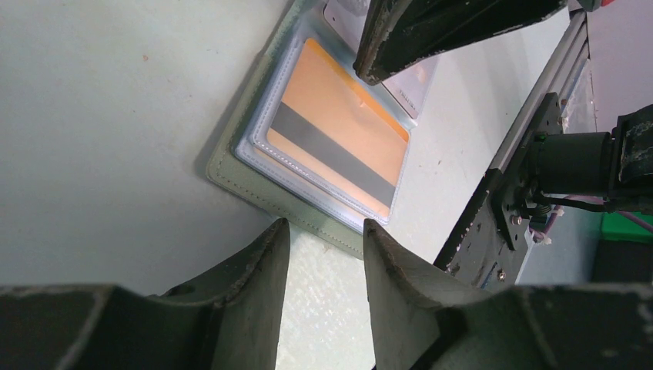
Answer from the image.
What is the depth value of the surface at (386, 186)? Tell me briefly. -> The surface at (386, 186) sits 183 millimeters from the camera.
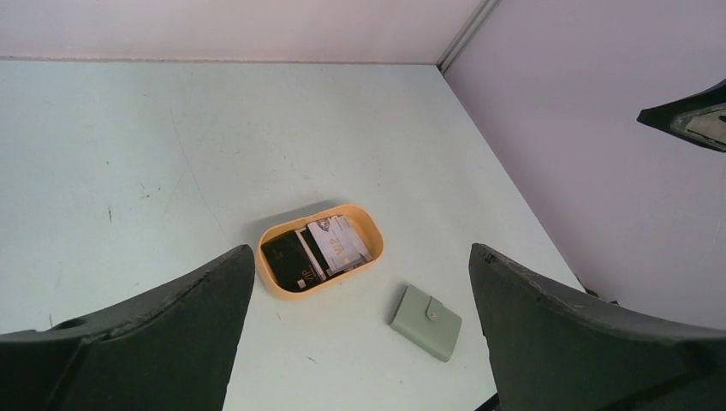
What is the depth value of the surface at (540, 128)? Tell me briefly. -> The surface at (540, 128) sits 861 millimeters from the camera.
